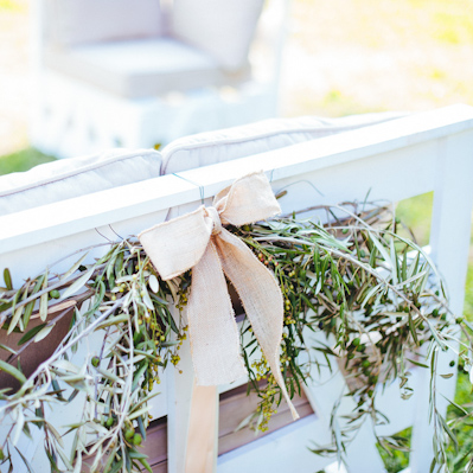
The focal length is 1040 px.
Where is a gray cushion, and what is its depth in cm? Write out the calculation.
Location: (256, 138)
Endpoints: (164, 157), (406, 114)
Apparent size = sqrt((406 - 164)**2 + (157 - 114)**2) = 246 px
Real size ~ 46.7 cm
Distance from the camera = focal length * real size / apparent size = 1040 * 46.7 / 246 = 197.4 cm
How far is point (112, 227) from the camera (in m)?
1.728
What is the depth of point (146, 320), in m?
1.652
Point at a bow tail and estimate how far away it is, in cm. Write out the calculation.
Location: (257, 300)
Endpoints: (224, 229), (298, 416)
Apparent size = sqrt((298 - 224)**2 + (416 - 229)**2) = 201 px
Real size ~ 34.4 cm
Distance from the camera = focal length * real size / apparent size = 1040 * 34.4 / 201 = 178.0 cm
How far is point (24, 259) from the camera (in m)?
1.660
